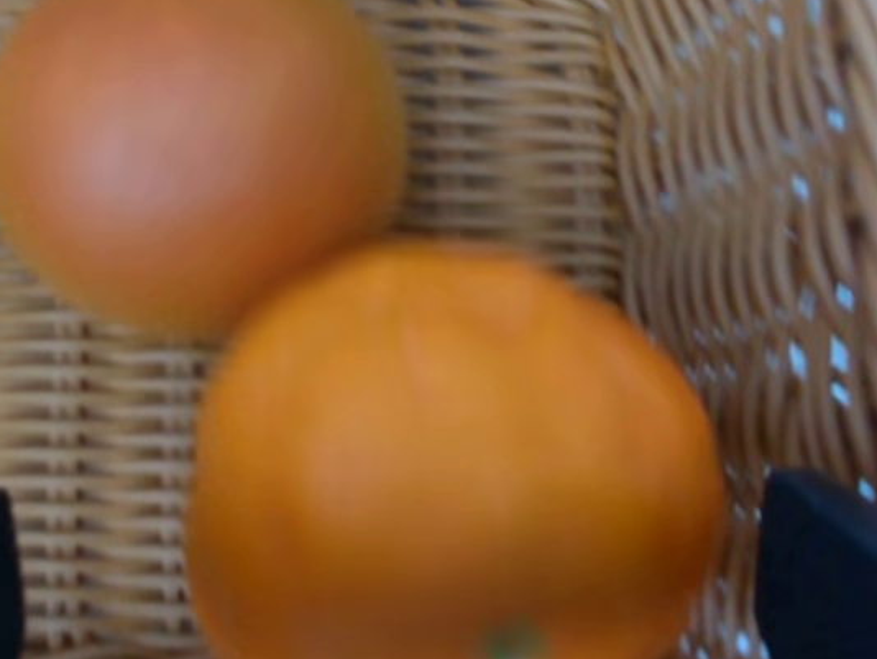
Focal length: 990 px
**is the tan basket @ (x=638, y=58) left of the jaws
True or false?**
False.

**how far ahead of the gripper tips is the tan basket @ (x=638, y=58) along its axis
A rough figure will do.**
Approximately 0.09 m.

